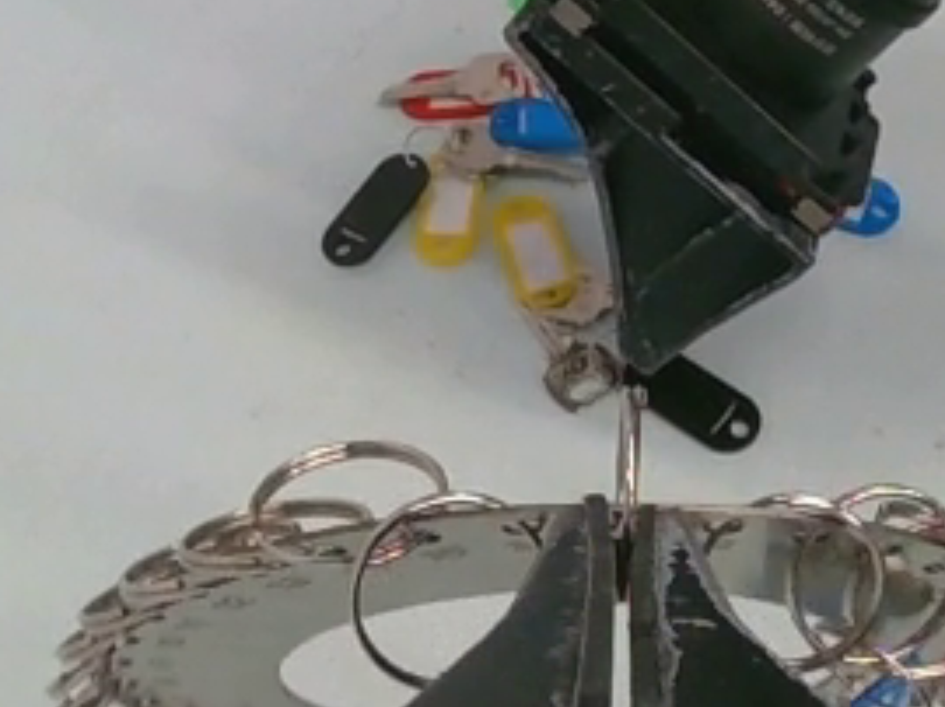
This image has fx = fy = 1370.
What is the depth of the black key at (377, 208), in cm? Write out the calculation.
True size: about 4.7 cm
Edges: (334, 264), (416, 159)
Size in pixels = sqrt((416 - 334)^2 + (264 - 159)^2) = 133 px
Depth = focal length * true size / size in pixels = 1370 * 4.7 / 133 = 48.4 cm
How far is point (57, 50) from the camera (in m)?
0.521
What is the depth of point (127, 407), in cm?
44.2
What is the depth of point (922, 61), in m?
0.514
